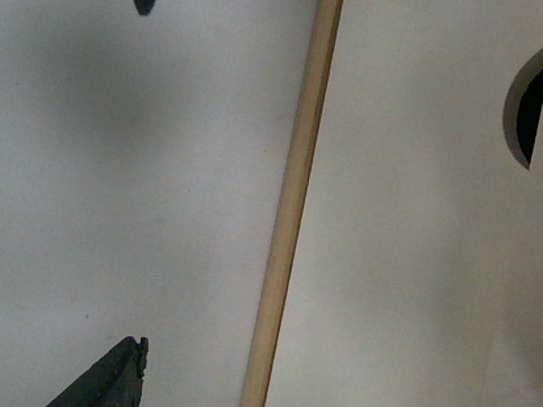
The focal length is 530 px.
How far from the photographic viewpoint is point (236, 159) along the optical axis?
217 millimetres

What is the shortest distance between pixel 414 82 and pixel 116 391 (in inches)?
5.44

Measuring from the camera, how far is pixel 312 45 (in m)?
0.23

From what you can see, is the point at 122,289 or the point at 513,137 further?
the point at 122,289

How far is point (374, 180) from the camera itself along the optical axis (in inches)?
7.36

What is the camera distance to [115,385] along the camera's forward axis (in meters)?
0.09

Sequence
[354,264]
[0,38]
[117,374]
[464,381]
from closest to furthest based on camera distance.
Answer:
[117,374] < [464,381] < [0,38] < [354,264]

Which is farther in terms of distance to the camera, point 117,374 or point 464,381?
point 464,381

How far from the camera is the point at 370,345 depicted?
17.6 centimetres

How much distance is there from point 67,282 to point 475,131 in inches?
5.65

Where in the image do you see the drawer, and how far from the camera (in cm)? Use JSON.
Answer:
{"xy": [405, 231], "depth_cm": 17.1}

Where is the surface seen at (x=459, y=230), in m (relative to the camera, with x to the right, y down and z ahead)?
(0.056, 0.008, 0.154)

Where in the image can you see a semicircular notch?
(526,104)

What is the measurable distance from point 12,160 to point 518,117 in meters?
0.16

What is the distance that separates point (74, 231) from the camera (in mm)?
183

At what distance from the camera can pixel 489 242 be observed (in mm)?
145

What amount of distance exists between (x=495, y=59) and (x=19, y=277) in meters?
0.17

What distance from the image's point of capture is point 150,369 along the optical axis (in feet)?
0.67

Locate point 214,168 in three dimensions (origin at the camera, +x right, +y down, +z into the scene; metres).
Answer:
(-0.022, -0.014, 0.212)
